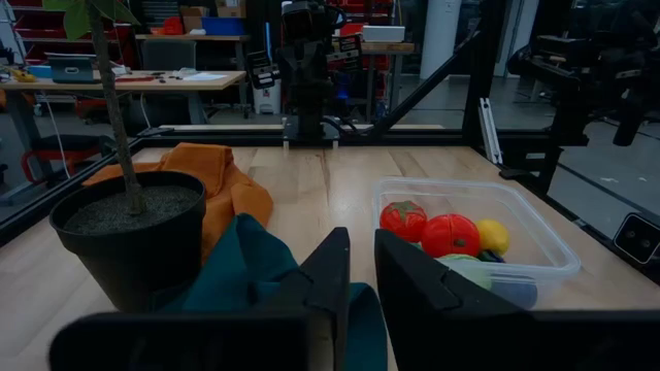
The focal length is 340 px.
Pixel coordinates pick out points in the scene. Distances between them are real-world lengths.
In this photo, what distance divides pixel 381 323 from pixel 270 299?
24.3 cm

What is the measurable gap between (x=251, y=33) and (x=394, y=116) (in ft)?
13.668

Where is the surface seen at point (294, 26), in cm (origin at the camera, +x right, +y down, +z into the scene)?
(-6.0, -26.0, 53.0)

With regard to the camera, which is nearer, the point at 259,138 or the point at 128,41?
the point at 259,138

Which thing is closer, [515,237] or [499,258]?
[499,258]

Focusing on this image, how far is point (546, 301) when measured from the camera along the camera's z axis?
32.1cm

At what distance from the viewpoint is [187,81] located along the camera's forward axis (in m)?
2.249

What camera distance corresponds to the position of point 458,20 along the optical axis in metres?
4.173

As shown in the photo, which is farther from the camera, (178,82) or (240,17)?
(240,17)

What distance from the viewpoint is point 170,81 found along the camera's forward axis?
2.235 metres

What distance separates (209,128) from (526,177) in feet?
2.286

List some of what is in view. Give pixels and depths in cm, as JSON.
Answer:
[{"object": "tupperware", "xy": [536, 223], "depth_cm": 32.3}]

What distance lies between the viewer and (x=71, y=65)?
2153 millimetres

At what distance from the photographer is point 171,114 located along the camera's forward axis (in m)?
2.492

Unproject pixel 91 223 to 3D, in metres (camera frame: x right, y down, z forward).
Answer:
(-0.209, 0.029, 0.287)

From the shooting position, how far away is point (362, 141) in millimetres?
755

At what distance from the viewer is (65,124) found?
11.041 ft

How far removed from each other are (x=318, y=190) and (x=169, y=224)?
30.0 centimetres
